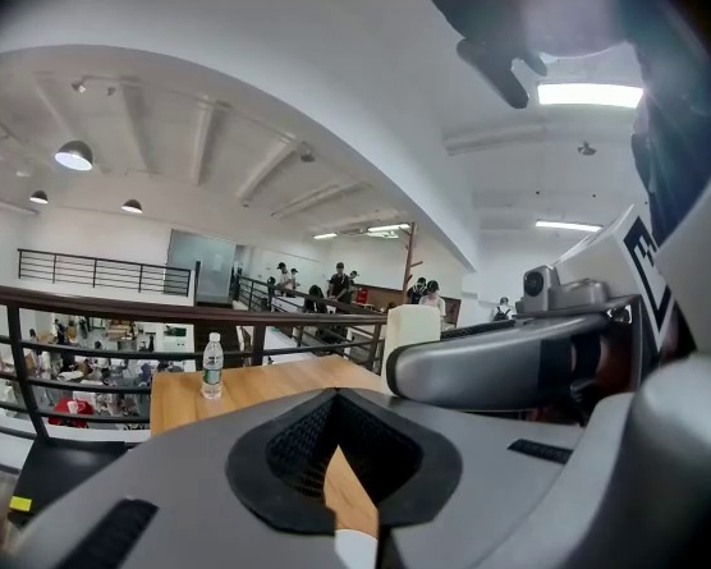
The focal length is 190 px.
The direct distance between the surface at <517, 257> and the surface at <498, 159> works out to 8 feet.
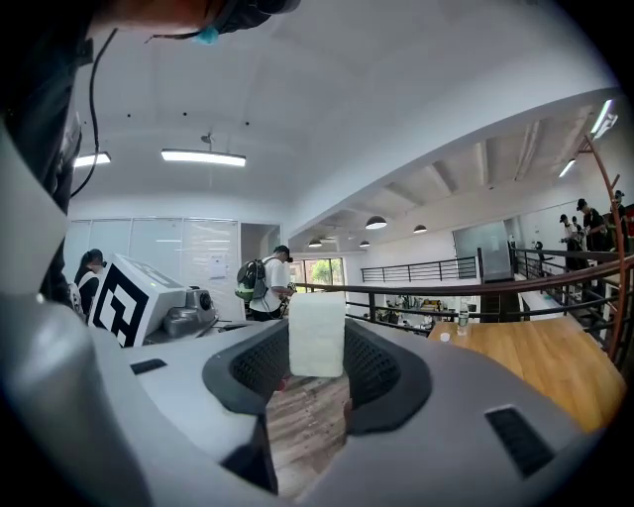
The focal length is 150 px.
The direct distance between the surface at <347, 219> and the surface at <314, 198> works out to 14 feet.
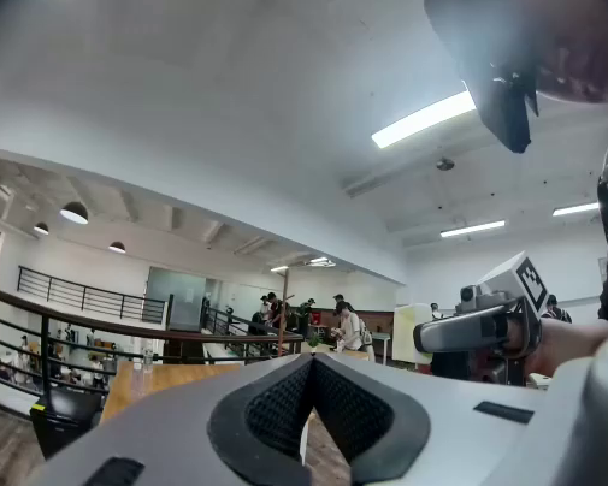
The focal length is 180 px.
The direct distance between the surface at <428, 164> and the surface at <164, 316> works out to 23 feet.
